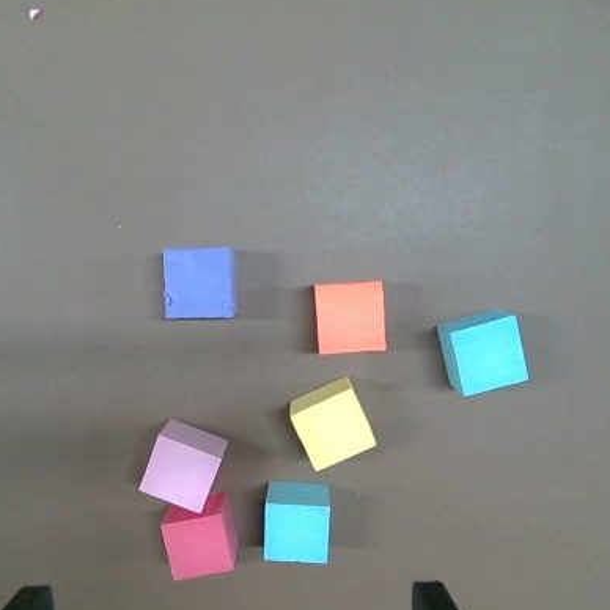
[request] If this image loads line by line from the top down, which of the orange block at pixel (x=351, y=307) or the pink block at pixel (x=200, y=540) appears on screen first?
(A) the orange block (B) the pink block
[reply] A
[request] Which side of centre would the purple block at pixel (x=186, y=456) appear on in a copy of this photo wrongly mirrored left-to-right once, right or left?
(A) right (B) left
[reply] A
[request] In the camera image, is it false that the orange block at pixel (x=351, y=307) isn't on the purple block at pixel (x=186, y=456)'s left?
(A) yes (B) no
[reply] B
[request] Compared with the orange block at pixel (x=351, y=307), does the purple block at pixel (x=186, y=456) have more room between it and the photo's bottom edge?
(A) no (B) yes
[reply] A
[request] If a bug swapped left and right in a detector, which object would it wrongly call the right one, the pink block at pixel (x=200, y=540) or the orange block at pixel (x=351, y=307)?
(A) the pink block (B) the orange block
[reply] A
